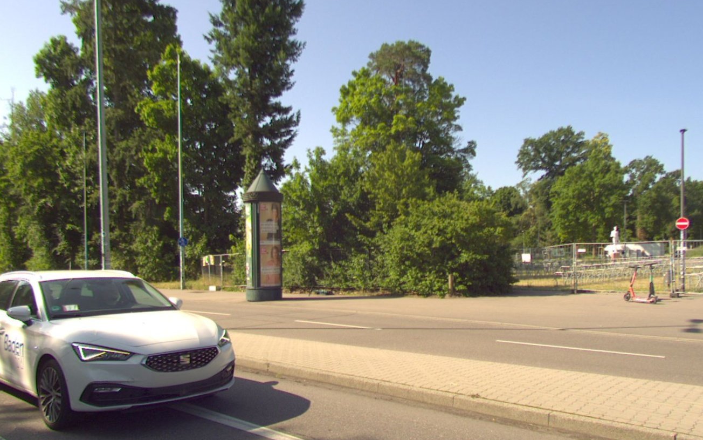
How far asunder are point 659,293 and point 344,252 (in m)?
13.1

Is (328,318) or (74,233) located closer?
(328,318)

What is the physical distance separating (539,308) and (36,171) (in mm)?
43674

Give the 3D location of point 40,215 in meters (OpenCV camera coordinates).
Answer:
(-28.24, -0.37, 48.53)

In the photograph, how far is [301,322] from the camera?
47.7 feet

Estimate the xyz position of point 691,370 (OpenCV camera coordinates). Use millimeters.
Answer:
(4858, 2090, 7653)

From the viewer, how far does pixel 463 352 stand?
9.26 m

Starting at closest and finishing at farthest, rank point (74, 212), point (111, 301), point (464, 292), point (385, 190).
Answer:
point (111, 301) → point (464, 292) → point (385, 190) → point (74, 212)

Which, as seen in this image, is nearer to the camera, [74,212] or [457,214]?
[457,214]

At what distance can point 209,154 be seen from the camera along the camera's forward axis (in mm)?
38646

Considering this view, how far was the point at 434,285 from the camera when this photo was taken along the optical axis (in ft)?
71.5

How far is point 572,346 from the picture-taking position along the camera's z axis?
1025 centimetres

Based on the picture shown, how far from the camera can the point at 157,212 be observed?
40.0 metres

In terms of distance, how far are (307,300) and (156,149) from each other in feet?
67.6

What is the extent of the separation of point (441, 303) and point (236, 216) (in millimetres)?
23146

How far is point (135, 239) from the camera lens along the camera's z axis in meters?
44.5

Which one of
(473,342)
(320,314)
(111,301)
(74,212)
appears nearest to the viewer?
(111,301)

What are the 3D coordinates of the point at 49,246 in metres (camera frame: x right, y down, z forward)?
(-27.53, 2.33, 48.49)

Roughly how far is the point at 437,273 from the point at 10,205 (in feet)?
164

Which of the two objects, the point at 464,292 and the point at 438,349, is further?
the point at 464,292

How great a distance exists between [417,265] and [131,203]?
90.0ft

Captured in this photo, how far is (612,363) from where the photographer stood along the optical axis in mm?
8313

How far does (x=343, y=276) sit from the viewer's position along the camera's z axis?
25027 mm
